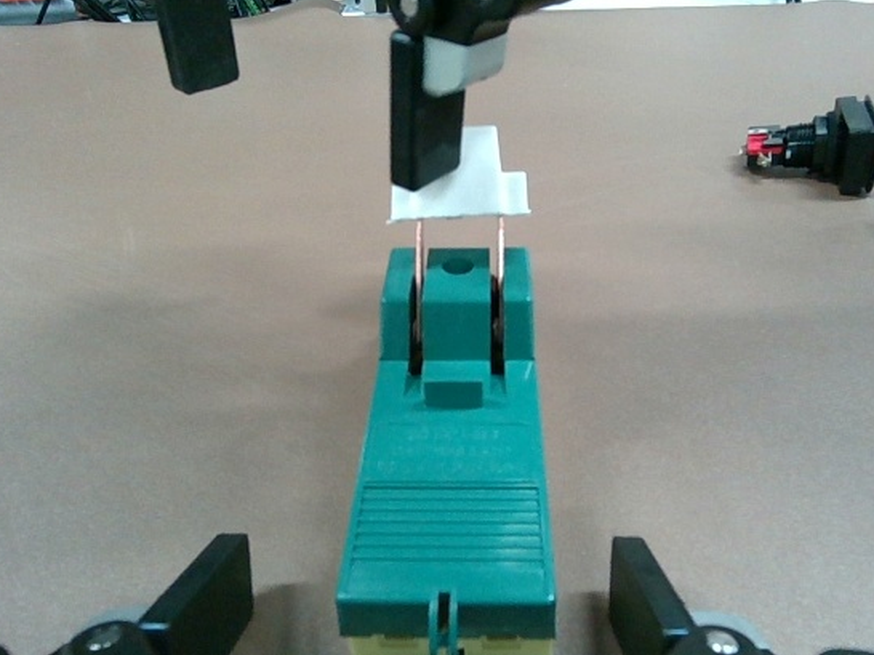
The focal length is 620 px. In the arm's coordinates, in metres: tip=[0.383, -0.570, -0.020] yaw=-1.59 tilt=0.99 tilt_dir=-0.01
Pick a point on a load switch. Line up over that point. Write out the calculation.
Load switch: pixel (452, 495)
Spot straight below the gripper: (431, 574)
Gap right in the picture ~ 0.007 m
Gap up in the picture ~ -0.004 m
Picture right, in the arm's axes = (cos(yaw), sin(yaw)) = (cos(-1.59), sin(-1.59)) = (-0.019, -1.000)
Picture up, in the arm's axes = (-sin(yaw), cos(yaw)) = (1.000, -0.019)
Move = gap right * picture right + gap up * picture up = 0.007 * (-0.019, -1.000) + (-0.004) * (1.000, -0.019) = (-0.004, -0.007) m
New position = tip + move = (0.383, -0.570) + (-0.004, -0.007) = (0.379, -0.577) m
Length of the move = sqrt((-0.004)**2 + (-0.007)**2) = 0.008 m
Lined up already (within 0.02 m)? 0.008 < 0.02, so yes
